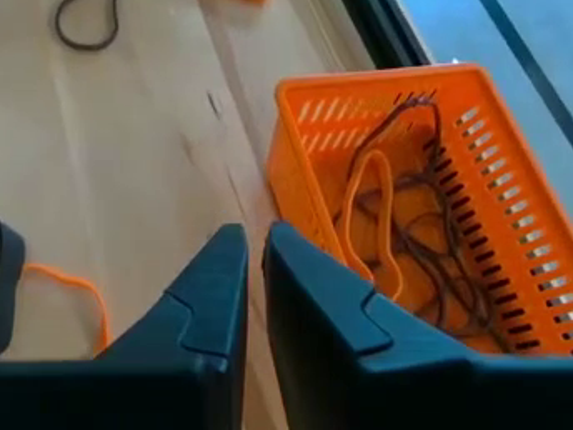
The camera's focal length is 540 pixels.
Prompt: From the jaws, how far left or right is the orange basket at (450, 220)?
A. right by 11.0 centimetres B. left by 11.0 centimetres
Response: A

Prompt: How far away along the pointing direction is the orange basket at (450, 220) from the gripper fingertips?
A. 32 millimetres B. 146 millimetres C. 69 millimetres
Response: B

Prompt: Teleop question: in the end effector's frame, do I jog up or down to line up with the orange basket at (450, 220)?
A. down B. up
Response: A

